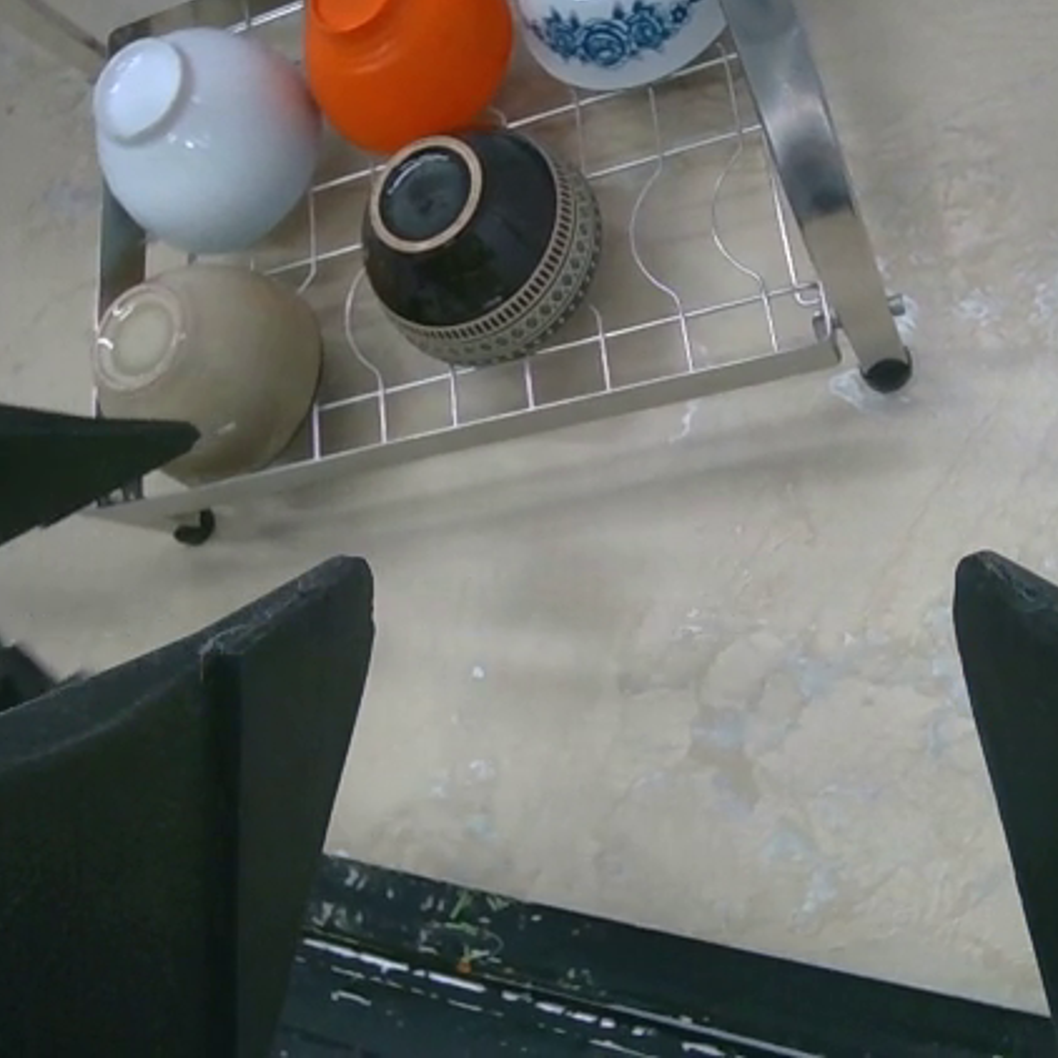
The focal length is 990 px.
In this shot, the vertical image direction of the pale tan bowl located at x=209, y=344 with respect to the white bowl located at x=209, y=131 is down.
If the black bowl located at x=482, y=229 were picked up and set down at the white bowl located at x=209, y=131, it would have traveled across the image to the left.
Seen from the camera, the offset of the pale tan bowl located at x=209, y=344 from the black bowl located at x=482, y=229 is 130 millimetres left, 43 millimetres down and 35 millimetres forward.
